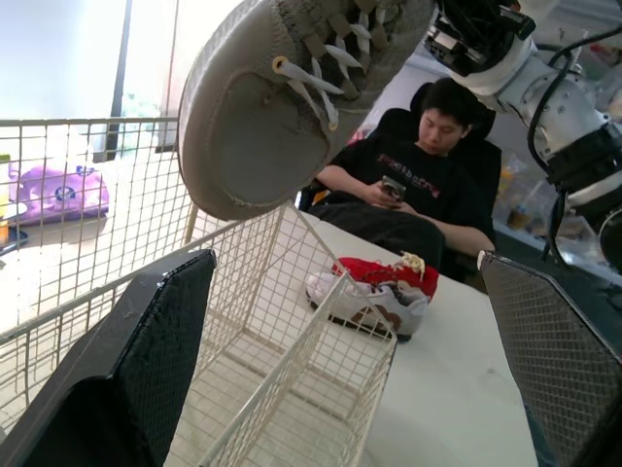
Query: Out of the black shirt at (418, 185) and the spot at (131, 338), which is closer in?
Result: the spot at (131, 338)
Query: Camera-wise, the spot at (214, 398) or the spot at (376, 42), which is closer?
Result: the spot at (376, 42)
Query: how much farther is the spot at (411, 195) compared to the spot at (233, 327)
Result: 0.826 m
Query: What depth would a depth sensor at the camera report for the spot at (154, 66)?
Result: 1.019 m
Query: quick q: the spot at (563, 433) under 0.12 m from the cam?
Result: yep
